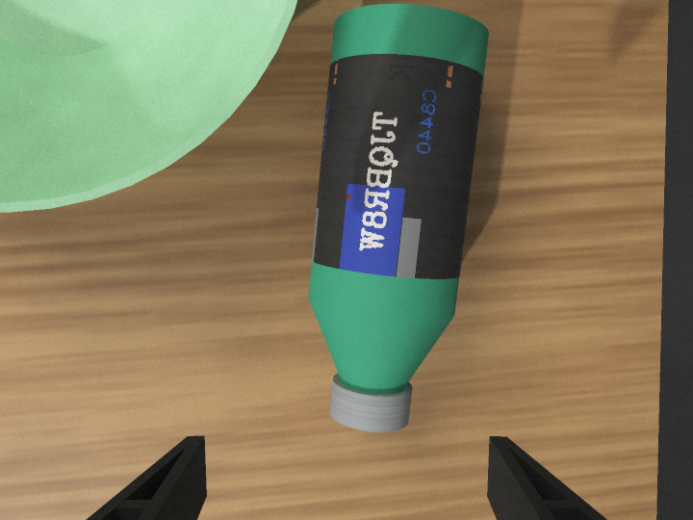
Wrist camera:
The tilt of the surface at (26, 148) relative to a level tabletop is 44 degrees.
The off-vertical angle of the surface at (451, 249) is 49 degrees.
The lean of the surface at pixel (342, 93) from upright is 29 degrees.
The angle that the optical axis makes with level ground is 80 degrees.
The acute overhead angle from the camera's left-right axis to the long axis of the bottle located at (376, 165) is 84 degrees.
